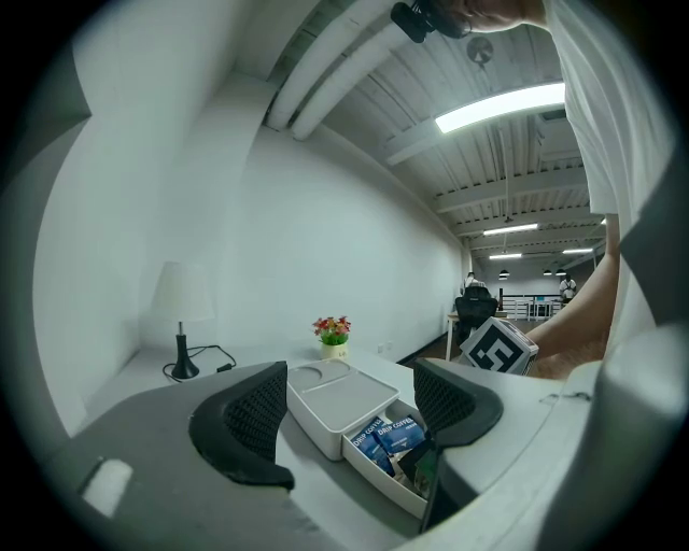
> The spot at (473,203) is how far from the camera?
about 2335 millimetres
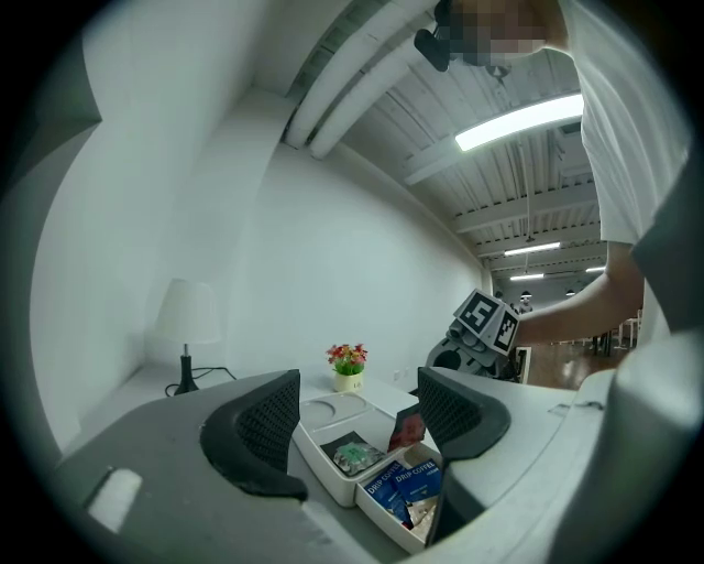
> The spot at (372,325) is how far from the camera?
about 1464 millimetres
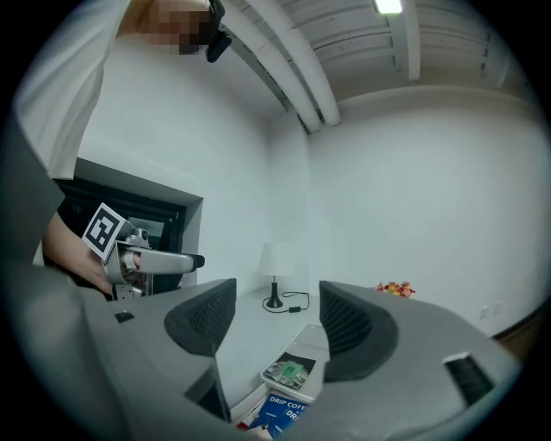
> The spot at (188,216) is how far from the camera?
about 789 millimetres
